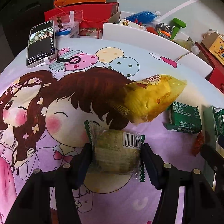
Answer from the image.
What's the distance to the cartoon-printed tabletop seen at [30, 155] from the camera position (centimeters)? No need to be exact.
11 cm

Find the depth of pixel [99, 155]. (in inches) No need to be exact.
4 in

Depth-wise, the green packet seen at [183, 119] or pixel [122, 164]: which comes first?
pixel [122, 164]

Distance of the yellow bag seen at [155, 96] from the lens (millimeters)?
116 mm

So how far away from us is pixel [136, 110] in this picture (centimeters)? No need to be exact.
12 cm

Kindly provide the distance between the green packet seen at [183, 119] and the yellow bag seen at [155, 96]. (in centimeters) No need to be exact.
6 cm

